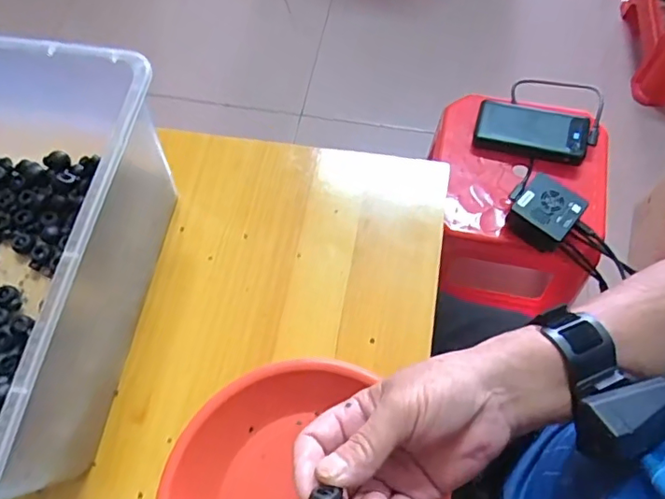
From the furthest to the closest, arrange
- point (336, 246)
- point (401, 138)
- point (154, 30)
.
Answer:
point (154, 30)
point (401, 138)
point (336, 246)

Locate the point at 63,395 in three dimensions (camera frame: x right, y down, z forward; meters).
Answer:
(-0.181, 0.099, 0.384)

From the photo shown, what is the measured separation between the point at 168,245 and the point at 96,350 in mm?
108

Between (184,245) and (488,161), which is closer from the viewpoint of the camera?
(184,245)

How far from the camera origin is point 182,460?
39.4cm

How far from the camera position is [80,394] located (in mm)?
394

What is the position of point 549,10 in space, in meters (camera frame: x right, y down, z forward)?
(0.489, -0.538, 1.184)

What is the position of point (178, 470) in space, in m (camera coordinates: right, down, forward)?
(-0.108, 0.156, 0.392)

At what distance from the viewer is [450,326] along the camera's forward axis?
0.519 meters

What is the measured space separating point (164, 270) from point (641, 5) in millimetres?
1159

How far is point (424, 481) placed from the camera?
0.330m

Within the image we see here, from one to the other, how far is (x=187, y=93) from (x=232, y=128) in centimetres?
54.5

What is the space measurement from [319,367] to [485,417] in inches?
5.35

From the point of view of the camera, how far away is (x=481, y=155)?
29.23 inches

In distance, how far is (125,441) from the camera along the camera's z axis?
1.399 ft

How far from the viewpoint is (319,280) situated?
465 millimetres

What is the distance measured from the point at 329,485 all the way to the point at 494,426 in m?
0.104

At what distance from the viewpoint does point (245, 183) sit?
50.2 centimetres

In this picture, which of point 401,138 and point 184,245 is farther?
point 401,138

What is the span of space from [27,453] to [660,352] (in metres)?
0.405

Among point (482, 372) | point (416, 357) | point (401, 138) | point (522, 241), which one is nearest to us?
point (482, 372)

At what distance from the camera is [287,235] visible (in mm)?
481

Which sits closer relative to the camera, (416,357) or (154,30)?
(416,357)
